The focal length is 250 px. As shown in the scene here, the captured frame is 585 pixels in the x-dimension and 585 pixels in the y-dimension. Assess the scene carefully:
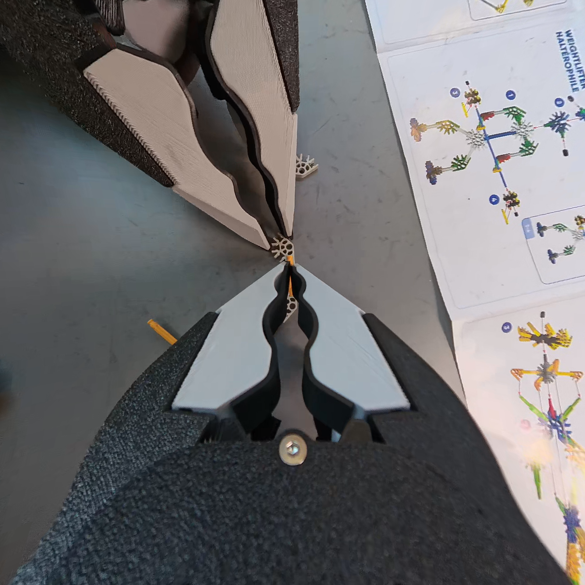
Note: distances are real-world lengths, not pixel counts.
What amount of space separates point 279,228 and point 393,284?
0.082 m

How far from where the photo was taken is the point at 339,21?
0.557 feet

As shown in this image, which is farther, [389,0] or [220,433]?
[389,0]

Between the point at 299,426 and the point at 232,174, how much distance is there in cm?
16.8

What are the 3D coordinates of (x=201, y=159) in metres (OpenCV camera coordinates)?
(-0.039, -0.057, 0.105)

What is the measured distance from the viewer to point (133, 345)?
0.155m

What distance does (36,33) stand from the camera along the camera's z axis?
2.76 inches

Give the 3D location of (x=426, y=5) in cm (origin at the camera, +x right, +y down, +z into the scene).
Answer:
(9.3, -19.9, 17.0)

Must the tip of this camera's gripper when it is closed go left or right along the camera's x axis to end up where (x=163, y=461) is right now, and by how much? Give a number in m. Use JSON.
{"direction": "left", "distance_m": 0.026}

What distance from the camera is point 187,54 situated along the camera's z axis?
110 millimetres

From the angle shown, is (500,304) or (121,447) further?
(500,304)

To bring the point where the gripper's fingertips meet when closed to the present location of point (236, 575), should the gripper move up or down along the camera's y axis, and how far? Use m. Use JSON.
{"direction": "down", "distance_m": 0.057}

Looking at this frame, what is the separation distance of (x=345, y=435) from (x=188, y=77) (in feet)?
0.549

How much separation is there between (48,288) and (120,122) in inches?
5.09

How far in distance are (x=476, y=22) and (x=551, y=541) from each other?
34.0cm

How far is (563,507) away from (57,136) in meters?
0.397

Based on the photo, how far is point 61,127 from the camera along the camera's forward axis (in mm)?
162

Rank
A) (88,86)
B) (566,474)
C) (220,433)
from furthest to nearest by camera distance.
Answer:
(566,474) > (88,86) > (220,433)

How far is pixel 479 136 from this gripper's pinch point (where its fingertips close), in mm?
157

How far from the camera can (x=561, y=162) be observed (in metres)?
0.165

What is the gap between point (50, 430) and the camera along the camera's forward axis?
0.151 meters

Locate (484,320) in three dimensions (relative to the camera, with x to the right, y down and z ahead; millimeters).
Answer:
(123, 18, 158)

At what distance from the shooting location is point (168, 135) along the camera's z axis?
9.6 cm

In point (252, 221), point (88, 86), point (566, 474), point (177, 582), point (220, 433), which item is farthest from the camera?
point (566, 474)

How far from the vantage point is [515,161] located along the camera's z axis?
165 mm

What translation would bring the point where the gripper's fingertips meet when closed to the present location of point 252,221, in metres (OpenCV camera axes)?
(-0.022, -0.023, -0.021)

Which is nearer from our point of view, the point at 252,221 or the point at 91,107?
the point at 91,107
